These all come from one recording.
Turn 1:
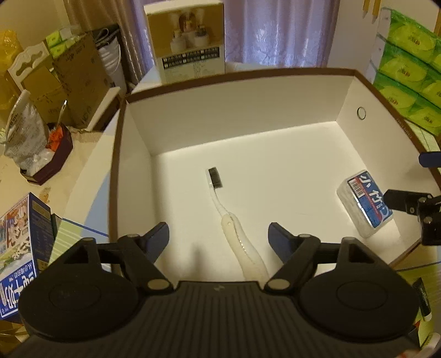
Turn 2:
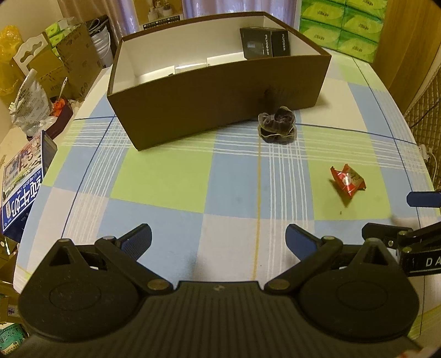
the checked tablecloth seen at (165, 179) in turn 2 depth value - 29.1 cm
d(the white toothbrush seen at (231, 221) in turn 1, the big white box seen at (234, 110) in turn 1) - 14.5 cm
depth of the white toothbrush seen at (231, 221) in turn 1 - 23.8 cm
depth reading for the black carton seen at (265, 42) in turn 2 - 34.1 cm
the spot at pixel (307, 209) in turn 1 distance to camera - 24.9 cm
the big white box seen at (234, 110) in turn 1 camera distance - 26.9 cm
